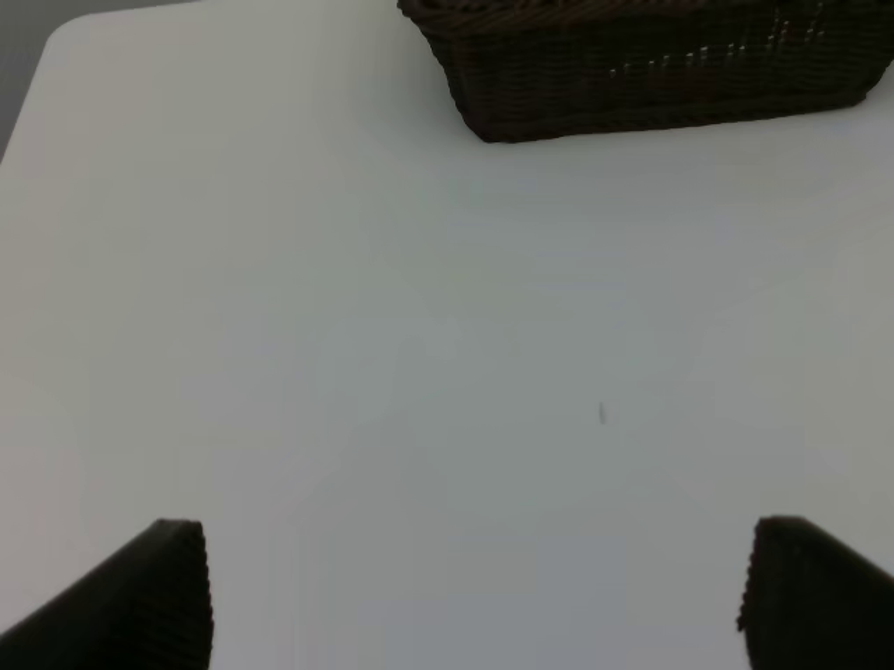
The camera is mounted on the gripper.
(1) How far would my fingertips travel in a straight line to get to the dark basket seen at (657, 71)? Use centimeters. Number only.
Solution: 39.1
